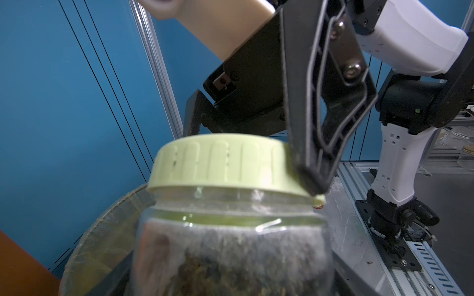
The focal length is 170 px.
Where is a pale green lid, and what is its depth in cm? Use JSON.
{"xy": [234, 160], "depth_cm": 5.0}
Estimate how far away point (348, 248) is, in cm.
46.2
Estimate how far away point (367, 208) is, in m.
0.540
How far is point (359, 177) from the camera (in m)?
0.668
